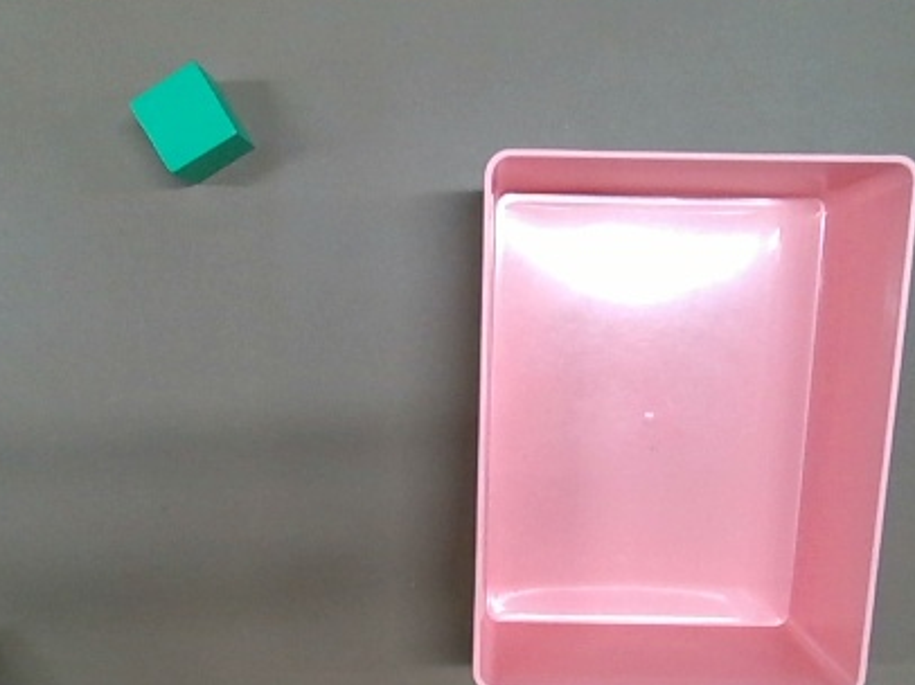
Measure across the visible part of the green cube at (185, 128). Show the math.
Actual span ≈ 5.2 cm
Opposite edges: (154, 148), (226, 103)
Apparent span = √((226 − 154)² + (148 − 103)²) = 85 px
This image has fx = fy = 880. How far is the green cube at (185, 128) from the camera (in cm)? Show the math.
Distance from the camera = focal length × actual span ÷ apparent span = 880 × 5.2 ÷ 85 = 53.8 cm
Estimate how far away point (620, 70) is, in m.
0.557
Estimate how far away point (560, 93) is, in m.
0.561
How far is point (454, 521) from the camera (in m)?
0.620
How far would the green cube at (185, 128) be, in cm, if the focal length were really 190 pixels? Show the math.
Distance from the camera = focal length × actual span ÷ apparent span = 190 × 5.2 ÷ 85 = 11.6 cm
